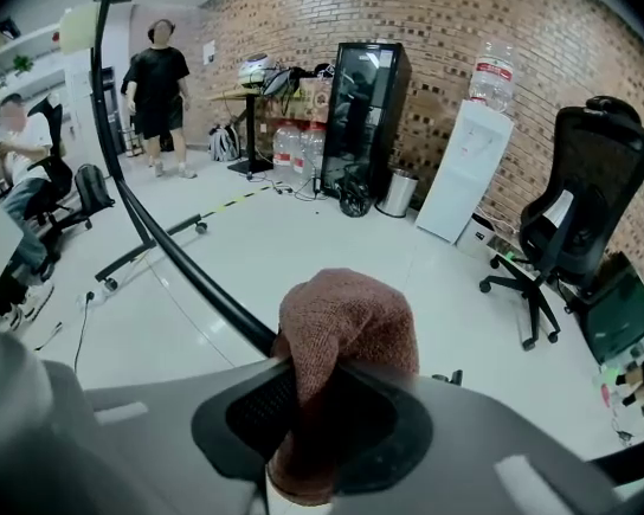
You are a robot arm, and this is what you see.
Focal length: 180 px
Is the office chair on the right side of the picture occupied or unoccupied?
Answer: Unoccupied
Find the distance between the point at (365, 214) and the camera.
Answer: 1.127 m
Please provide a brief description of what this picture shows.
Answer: The picture shows a wide-angle view of a room with a brick wall, a pale floor, office chairs, a water dispenser and two people, with a brown fabric item at the gripper in the foreground.
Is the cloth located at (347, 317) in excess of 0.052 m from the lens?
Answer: yes
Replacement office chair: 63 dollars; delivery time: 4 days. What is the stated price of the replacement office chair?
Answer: 63 dollars
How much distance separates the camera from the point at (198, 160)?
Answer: 1.938 m
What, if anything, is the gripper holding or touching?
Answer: The gripper is holding a brown piece of fabric.
